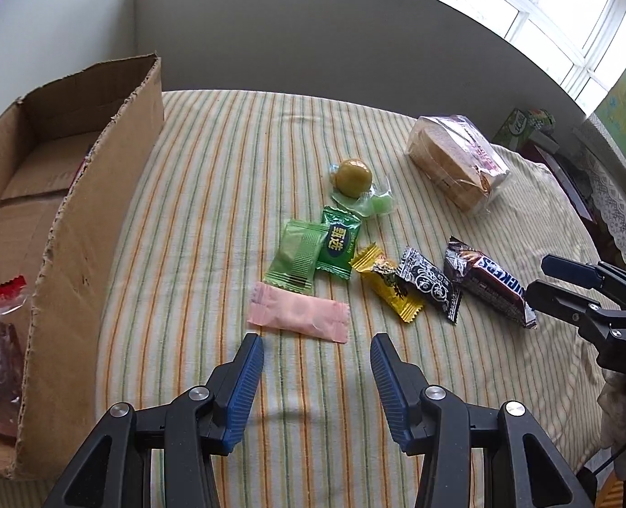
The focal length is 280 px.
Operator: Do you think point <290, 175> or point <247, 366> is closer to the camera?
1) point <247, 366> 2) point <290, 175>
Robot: 1
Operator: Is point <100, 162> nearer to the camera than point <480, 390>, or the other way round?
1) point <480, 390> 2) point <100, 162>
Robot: 2
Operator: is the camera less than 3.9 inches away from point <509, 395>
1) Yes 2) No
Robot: 2
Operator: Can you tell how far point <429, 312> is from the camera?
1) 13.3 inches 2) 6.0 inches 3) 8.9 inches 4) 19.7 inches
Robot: 2
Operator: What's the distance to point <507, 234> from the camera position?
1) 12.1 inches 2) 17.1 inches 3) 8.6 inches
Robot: 3
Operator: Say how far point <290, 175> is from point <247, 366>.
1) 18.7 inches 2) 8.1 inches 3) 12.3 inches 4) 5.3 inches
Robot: 4
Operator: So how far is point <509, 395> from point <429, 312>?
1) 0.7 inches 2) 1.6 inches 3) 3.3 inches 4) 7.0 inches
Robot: 3
